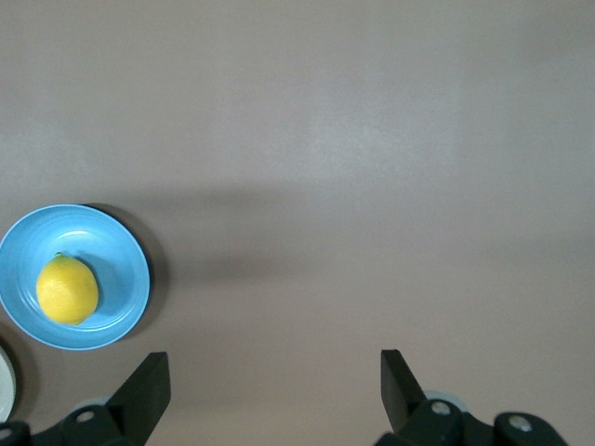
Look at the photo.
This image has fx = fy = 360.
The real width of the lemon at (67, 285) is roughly 0.08m.
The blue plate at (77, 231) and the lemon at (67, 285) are 0.08m apart.
